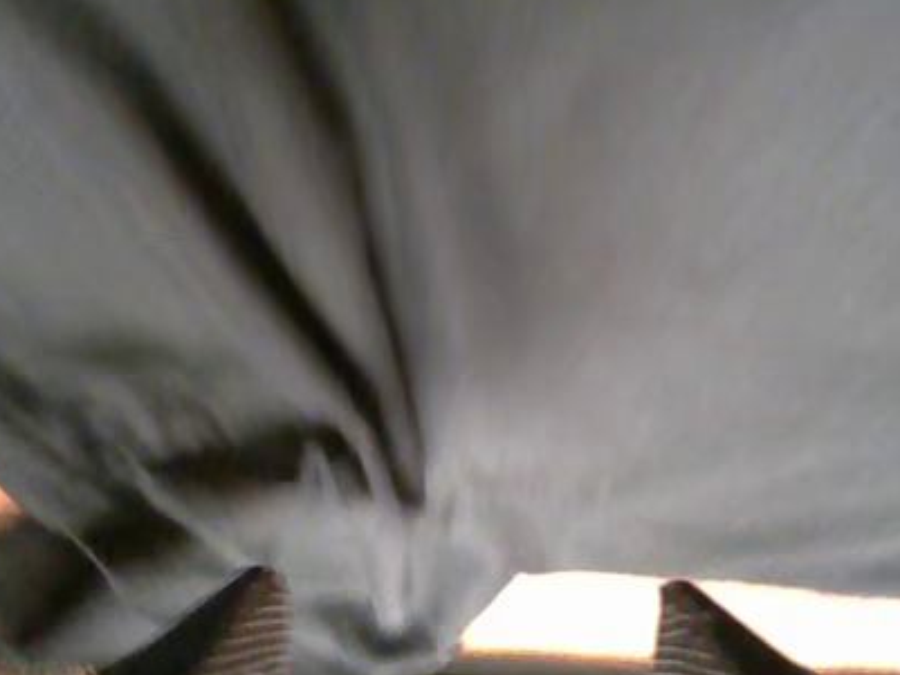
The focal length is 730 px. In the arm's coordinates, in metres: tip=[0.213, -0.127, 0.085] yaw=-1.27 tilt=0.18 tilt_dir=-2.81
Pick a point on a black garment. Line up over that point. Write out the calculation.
Black garment: at (416, 272)
Spot straight below the gripper: (471, 256)
Offset right in the image ~ -0.013 m
Offset up in the image ~ -0.004 m
Image right, in the arm's axes = (cos(yaw), sin(yaw)) = (cos(-1.27), sin(-1.27)) = (0.296, -0.955)
Image up, in the arm's axes = (-sin(yaw), cos(yaw)) = (0.955, 0.296)
Move = offset right * image right + offset up * image up = -0.013 * (0.296, -0.955) + (-0.004) * (0.955, 0.296) = (-0.008, 0.011) m
Target = tip + move = (0.213, -0.127) + (-0.008, 0.011) = (0.205, -0.116) m
Length of the move = sqrt((-0.008)**2 + 0.011**2) = 0.014 m
Lined up already (within 0.02 m)? 0.014 < 0.02, so yes
